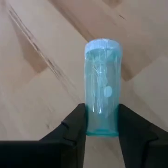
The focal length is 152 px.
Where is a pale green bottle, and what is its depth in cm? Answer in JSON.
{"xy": [102, 88], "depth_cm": 10.1}
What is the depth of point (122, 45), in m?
0.143
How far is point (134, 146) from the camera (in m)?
0.073
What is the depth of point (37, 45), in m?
0.153
